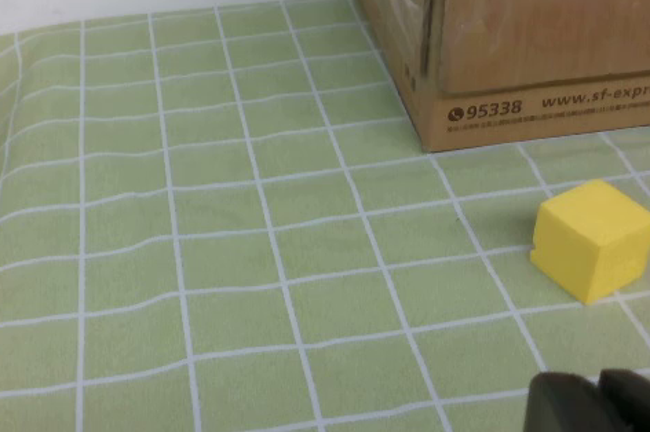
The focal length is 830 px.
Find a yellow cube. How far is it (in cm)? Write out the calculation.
Location: (592, 235)
Opposite edges: (540, 205), (641, 274)
Size in the image = sqrt((641 - 540)**2 + (274 - 205)**2) = 122 px
Real size ~ 5.8 cm
Distance from the camera = focal length * real size / size in the image = 830 * 5.8 / 122 = 39.5 cm
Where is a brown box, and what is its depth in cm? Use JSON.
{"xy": [537, 8], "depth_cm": 41.0}
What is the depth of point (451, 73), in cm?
43.0
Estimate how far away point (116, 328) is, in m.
0.382
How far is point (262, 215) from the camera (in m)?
0.438
